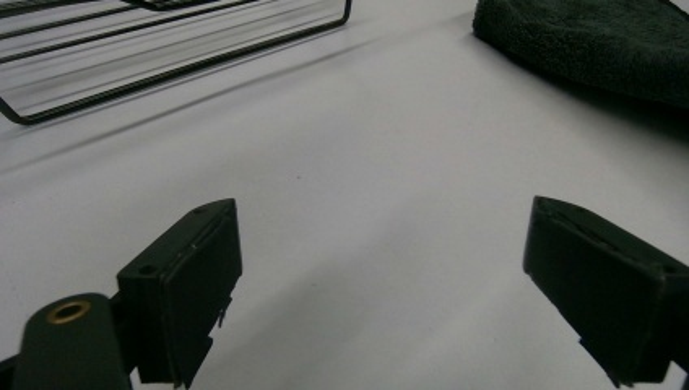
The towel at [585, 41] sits 21 cm from the camera.
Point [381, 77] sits 22 cm from the camera.
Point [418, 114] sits 20 cm from the camera.
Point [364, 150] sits 18 cm from the camera.
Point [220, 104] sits 19 cm from the camera.
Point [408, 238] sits 16 cm from the camera.
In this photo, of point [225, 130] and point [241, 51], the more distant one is point [241, 51].
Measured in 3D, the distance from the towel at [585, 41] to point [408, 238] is 17 cm.
